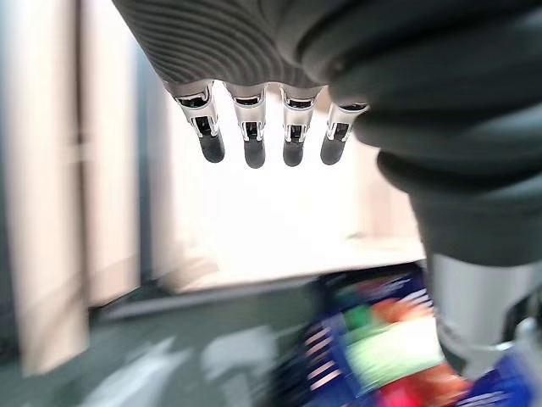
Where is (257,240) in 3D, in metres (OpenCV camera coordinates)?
(-0.030, 0.033, 0.425)

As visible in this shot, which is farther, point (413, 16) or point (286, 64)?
point (286, 64)

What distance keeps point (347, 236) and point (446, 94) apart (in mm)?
536

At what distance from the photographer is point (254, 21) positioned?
60mm

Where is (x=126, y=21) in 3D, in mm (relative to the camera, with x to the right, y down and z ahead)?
(-38, -51, 68)

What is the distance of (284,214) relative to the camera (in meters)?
0.46

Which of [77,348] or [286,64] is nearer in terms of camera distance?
[286,64]

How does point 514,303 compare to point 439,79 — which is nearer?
point 439,79

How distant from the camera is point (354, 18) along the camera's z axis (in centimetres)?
4.6

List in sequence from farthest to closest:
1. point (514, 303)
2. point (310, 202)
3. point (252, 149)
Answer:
point (310, 202)
point (252, 149)
point (514, 303)

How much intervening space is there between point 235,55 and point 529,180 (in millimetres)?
74

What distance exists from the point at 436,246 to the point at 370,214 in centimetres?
52.0

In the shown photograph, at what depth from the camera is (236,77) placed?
0.08 metres

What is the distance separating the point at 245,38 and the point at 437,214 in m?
0.06

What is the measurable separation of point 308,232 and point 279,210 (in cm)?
8.0

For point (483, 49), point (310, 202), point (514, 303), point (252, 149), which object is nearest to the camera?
point (483, 49)

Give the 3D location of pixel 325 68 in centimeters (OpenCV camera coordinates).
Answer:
(1.1, -3.5, 6.1)

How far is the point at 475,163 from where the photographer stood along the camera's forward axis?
5.0 centimetres

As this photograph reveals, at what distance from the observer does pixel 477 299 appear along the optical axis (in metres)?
0.07

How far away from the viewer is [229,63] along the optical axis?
78mm

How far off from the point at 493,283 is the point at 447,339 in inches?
0.99

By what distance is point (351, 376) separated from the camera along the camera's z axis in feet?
1.28

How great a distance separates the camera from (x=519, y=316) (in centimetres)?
7.2
